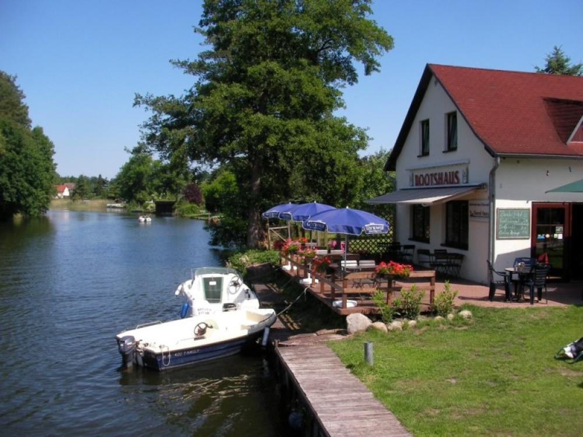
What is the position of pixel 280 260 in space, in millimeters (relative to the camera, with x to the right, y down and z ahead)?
(-427, 1565, 20328)

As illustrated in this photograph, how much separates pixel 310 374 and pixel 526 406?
334cm

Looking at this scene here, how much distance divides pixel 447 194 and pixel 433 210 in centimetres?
275

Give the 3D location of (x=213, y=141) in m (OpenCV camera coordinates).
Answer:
(-3.60, -3.55, 24.86)

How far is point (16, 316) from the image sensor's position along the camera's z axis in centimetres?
1783

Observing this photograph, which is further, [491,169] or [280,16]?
[280,16]

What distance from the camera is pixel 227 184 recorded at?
41781mm

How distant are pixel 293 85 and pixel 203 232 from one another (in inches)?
1415

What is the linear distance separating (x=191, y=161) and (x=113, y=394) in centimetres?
1641

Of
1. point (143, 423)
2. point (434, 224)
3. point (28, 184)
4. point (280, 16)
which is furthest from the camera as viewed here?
point (28, 184)

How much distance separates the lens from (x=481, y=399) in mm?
7473

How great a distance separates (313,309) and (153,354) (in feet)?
15.6

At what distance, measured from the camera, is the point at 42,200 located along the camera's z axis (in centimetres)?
7444

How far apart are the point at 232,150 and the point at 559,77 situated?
45.4ft

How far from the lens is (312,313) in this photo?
14.8 metres

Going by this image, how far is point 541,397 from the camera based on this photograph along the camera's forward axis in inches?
289

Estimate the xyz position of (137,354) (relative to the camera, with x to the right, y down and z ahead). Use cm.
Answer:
(-353, 313, 1244)

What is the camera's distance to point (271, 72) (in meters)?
23.3

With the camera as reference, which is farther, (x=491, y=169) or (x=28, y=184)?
(x=28, y=184)

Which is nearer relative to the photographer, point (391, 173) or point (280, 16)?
point (280, 16)

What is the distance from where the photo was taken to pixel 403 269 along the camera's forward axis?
1158 centimetres

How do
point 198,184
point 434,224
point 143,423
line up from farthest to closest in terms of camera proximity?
1. point 198,184
2. point 434,224
3. point 143,423

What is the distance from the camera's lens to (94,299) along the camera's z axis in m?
20.7
